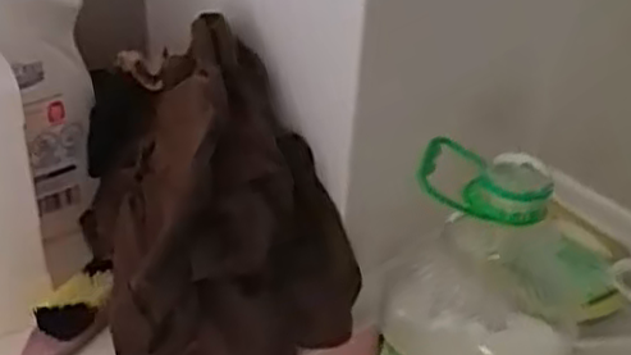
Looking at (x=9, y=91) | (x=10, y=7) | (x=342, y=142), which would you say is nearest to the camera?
(x=9, y=91)

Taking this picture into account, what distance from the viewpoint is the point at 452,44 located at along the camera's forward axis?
0.653 m

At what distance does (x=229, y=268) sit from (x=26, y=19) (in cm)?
22.5

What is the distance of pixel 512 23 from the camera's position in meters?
0.657

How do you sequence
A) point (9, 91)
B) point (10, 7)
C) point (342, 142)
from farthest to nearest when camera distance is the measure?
point (342, 142)
point (10, 7)
point (9, 91)

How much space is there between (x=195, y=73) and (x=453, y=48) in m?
0.190

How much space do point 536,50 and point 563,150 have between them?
0.085m

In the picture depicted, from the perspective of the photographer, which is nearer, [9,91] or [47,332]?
[9,91]

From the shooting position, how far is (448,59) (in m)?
0.659

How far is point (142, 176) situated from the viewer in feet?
2.086

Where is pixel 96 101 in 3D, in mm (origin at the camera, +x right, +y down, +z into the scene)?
(-170, -59, 662)

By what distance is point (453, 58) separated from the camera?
661 mm

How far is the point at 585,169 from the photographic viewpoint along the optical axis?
711mm

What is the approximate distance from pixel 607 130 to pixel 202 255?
0.330 meters

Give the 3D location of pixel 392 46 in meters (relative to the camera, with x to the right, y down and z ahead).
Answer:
(0.053, -0.093, 0.636)

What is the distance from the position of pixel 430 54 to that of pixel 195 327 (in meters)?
0.261

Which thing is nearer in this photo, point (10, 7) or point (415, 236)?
point (10, 7)

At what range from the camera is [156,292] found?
0.584 m

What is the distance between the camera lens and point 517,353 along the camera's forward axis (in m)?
0.568

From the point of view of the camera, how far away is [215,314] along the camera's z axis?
0.604m

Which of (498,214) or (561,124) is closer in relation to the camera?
(498,214)

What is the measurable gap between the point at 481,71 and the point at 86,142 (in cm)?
30.6

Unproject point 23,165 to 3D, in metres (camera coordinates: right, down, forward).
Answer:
(-0.196, -0.008, 0.567)
